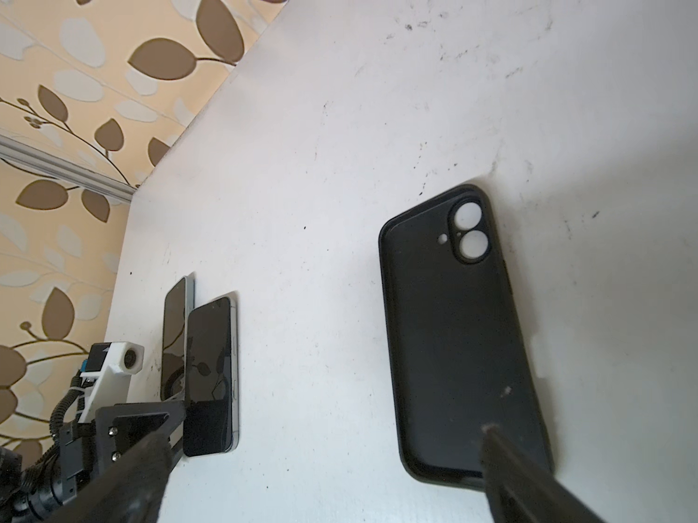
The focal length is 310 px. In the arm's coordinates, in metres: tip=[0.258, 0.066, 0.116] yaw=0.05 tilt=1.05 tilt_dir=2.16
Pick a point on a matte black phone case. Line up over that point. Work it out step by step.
Matte black phone case: at (460, 374)
Going straight down, the gripper lands at: (452, 430)
Gap right in the picture: about 0.009 m
Gap up in the picture: about 0.027 m
Picture right, in the arm's axes = (cos(yaw), sin(yaw)) = (cos(0.05), sin(0.05)) = (0.999, 0.050)
Picture up, in the arm's axes = (-sin(yaw), cos(yaw)) = (-0.050, 0.999)
Move = gap right * picture right + gap up * picture up = 0.009 * (0.999, 0.050) + 0.027 * (-0.050, 0.999) = (0.008, 0.027) m
Goal = tip + move = (0.258, 0.066) + (0.008, 0.027) = (0.266, 0.093) m
Length of the move = sqrt(0.008^2 + 0.027^2) = 0.028 m
Lined up before moving (within 0.02 m)? 0.028 >= 0.02, so no
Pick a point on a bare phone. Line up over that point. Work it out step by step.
Bare phone: at (211, 349)
Going straight down, the gripper lands at: (452, 430)
Gap right in the picture: about -0.258 m
Gap up in the picture: about 0.067 m
Picture right, in the arm's axes = (cos(yaw), sin(yaw)) = (cos(0.05), sin(0.05)) = (0.999, 0.050)
Picture up, in the arm's axes = (-sin(yaw), cos(yaw)) = (-0.050, 0.999)
Move = gap right * picture right + gap up * picture up = -0.258 * (0.999, 0.050) + 0.067 * (-0.050, 0.999) = (-0.261, 0.054) m
Goal = tip + move = (0.258, 0.066) + (-0.261, 0.054) = (-0.003, 0.120) m
Length of the move = sqrt((-0.261)^2 + 0.054^2) = 0.267 m
Lined up before moving (within 0.02 m)? 0.267 >= 0.02, so no
